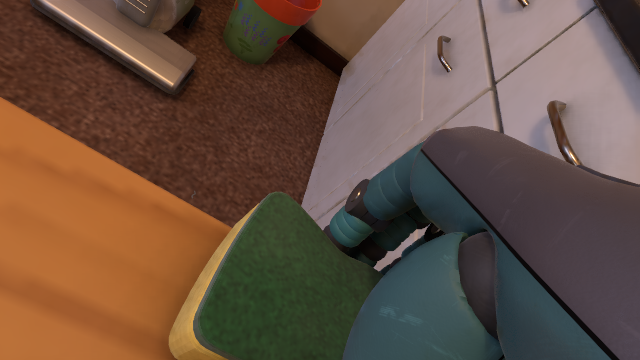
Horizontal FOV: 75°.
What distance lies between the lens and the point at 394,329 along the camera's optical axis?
0.082 meters

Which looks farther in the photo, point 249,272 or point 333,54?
point 333,54

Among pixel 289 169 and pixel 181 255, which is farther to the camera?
pixel 289 169

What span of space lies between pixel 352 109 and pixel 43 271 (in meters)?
1.062

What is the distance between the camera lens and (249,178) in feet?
3.744

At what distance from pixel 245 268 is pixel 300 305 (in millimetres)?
23

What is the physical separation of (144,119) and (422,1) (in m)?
0.804

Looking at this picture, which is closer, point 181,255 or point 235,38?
point 181,255

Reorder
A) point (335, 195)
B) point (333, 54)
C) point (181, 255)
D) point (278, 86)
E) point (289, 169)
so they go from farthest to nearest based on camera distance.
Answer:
point (333, 54) → point (278, 86) → point (289, 169) → point (335, 195) → point (181, 255)

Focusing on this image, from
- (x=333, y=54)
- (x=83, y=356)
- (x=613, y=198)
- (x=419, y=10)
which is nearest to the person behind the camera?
(x=613, y=198)

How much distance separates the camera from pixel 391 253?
0.600m

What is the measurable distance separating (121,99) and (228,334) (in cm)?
104.3

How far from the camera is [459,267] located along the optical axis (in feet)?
0.265

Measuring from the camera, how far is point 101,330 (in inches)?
5.65

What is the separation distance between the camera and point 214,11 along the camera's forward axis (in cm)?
142.1

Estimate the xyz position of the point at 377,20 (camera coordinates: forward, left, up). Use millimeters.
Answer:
(1501, -206, 571)

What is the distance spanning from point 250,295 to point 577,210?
0.100m

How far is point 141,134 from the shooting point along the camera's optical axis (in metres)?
1.013

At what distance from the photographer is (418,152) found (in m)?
0.128

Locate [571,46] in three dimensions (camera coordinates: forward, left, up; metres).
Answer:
(0.521, -0.312, 0.166)

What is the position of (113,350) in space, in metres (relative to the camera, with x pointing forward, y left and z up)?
(0.143, 0.070, -0.058)

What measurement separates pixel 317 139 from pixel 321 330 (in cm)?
126.6

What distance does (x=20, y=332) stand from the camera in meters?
0.131
